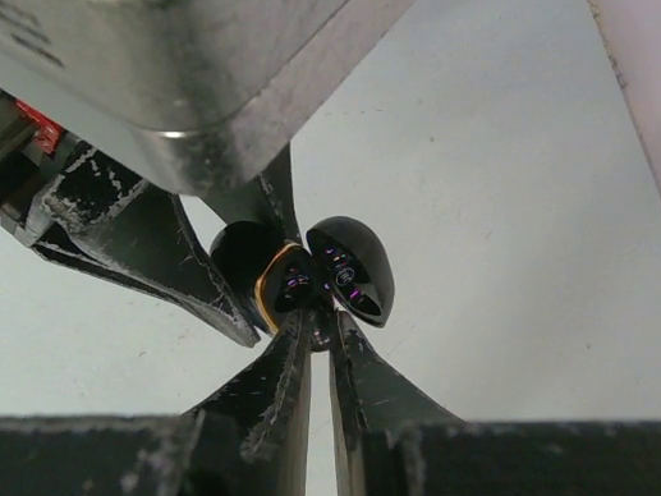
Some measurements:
The estimated distance from the surface at 559,417 to the surface at 102,274 is 517 millimeters.
The surface at 463,134 is at a depth of 500 millimeters.
The distance from the camera to the surface at 559,417 is 557 millimeters.
In camera coordinates, the surface at 289,262 has a depth of 156 millimeters.
The camera is separated from the surface at 584,267 by 572 millimeters.
